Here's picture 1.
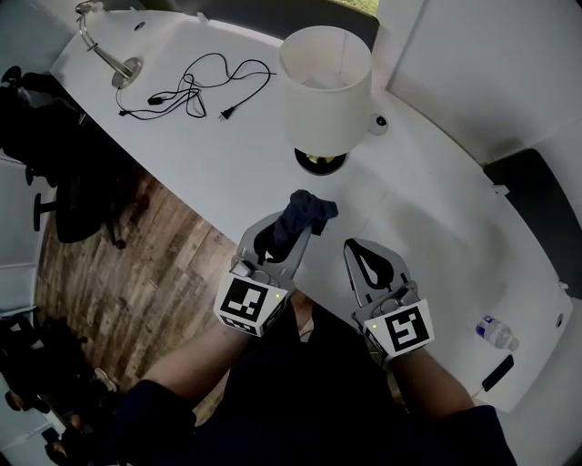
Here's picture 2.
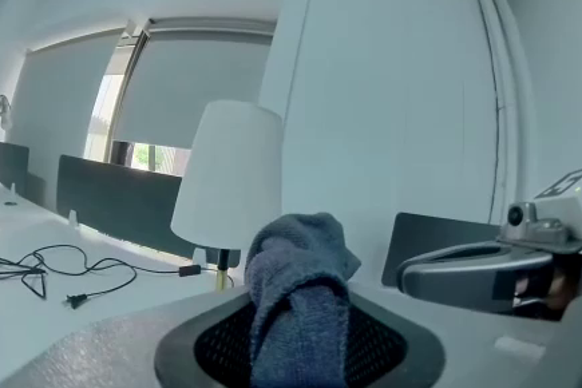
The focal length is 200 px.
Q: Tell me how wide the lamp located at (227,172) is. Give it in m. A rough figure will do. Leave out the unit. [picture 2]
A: 0.13
